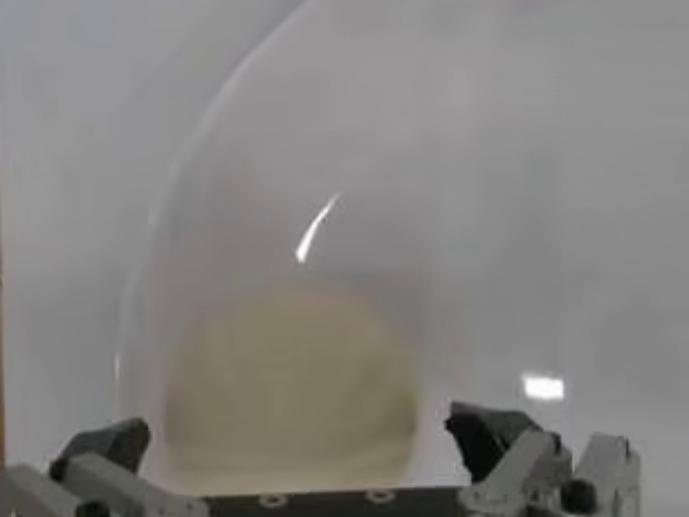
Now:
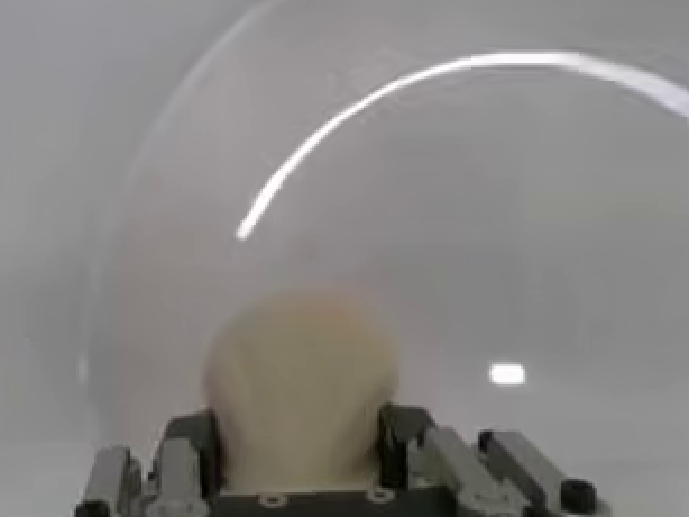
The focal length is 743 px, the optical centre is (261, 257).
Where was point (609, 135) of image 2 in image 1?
out of view
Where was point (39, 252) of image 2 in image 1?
[72, 253]
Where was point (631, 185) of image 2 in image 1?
out of view
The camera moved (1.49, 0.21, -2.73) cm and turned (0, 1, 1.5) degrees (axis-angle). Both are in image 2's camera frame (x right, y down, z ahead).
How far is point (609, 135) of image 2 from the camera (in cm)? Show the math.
Match in image 1: out of view, so can't triangulate
Depth by eye ≈ 26.4 cm
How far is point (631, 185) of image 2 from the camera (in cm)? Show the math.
Match in image 1: out of view, so can't triangulate
Depth by eye ≈ 26.6 cm
